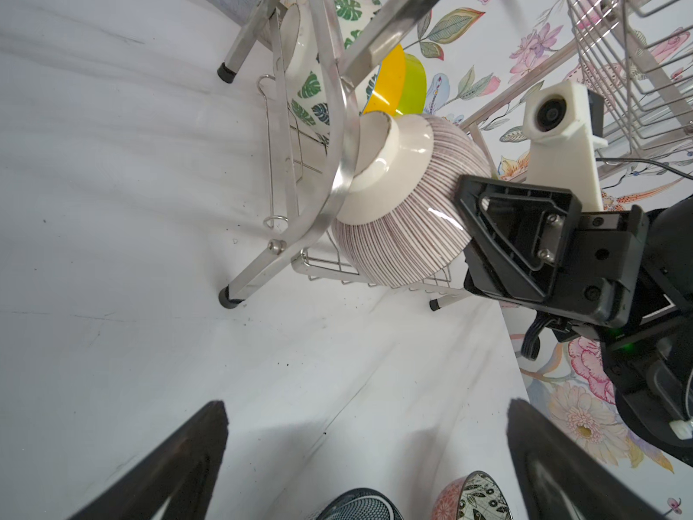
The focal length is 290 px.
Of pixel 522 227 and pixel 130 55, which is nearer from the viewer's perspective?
pixel 522 227

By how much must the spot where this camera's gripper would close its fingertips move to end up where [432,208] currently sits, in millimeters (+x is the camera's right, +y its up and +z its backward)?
(40, 75, -59)

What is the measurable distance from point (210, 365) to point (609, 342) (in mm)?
296

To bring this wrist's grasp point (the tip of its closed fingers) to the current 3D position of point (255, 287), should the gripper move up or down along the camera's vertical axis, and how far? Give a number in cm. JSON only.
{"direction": "up", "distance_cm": 3.1}

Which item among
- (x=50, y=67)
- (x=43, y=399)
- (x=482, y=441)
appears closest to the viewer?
(x=43, y=399)

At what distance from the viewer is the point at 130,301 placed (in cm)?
19.2

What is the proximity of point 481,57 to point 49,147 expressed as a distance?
0.57m

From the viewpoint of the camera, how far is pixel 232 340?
0.22 meters

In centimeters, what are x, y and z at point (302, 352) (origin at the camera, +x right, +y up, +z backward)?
(-3.7, -7.5, -26.0)

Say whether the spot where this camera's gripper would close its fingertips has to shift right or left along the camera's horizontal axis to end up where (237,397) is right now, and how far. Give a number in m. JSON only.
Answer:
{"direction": "left", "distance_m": 0.082}

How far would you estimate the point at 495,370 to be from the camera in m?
0.51

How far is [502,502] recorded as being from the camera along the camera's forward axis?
28.7cm

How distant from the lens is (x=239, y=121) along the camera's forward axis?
0.31m

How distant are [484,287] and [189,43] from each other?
1.142 feet

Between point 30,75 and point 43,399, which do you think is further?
point 30,75

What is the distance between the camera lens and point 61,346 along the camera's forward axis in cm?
16.5

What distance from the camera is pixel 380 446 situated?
28.1cm

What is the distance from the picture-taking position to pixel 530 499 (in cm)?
8.2

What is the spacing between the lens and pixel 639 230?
0.15 meters

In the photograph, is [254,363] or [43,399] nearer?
[43,399]

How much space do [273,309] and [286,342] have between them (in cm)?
2.8

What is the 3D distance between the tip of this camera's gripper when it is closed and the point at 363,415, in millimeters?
206

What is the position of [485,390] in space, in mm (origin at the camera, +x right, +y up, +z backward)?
(227, -197, -461)

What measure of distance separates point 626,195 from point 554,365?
0.38m

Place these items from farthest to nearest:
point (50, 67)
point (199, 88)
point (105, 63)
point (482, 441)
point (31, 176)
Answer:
point (482, 441), point (199, 88), point (105, 63), point (50, 67), point (31, 176)

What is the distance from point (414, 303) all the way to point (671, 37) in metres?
0.61

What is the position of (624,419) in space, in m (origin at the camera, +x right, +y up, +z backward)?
(0.200, -0.107, -0.197)
